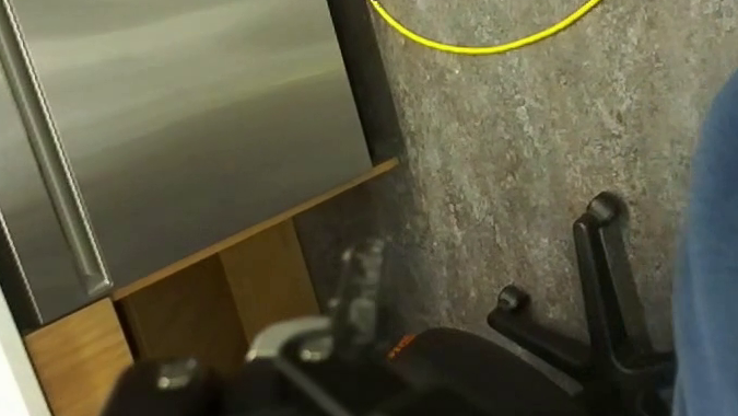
less depth (the spot at 361,392 vs the spot at 278,148): The spot at 361,392
the spot at 60,310 z-depth: 1.26 metres
estimated depth of the spot at 235,331: 1.86 metres
the spot at 622,314 distance from viewpoint: 1.29 metres
